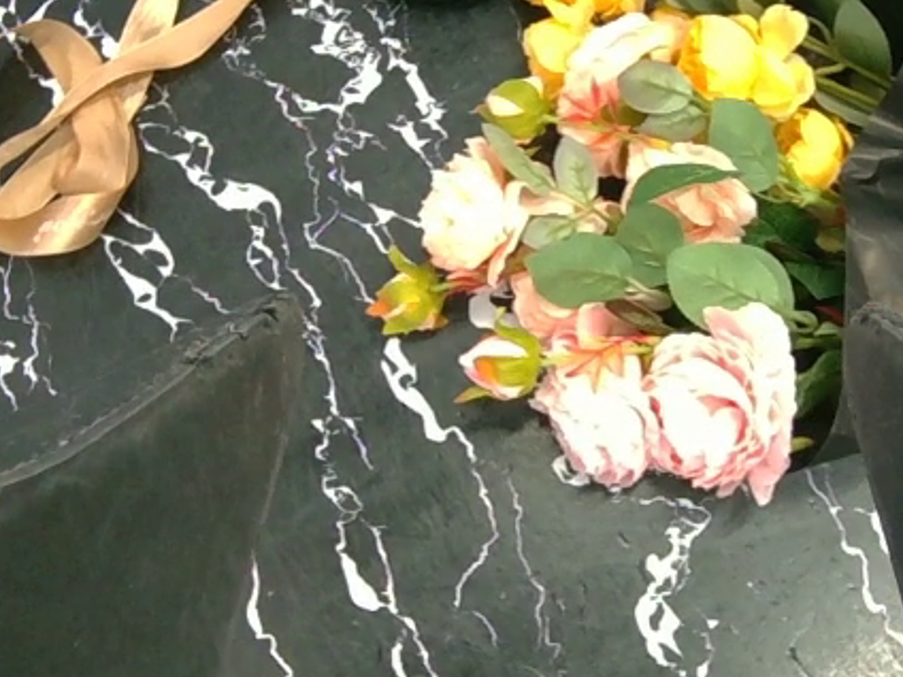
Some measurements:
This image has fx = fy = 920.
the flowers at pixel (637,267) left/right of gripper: right
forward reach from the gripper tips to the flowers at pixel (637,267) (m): 0.143
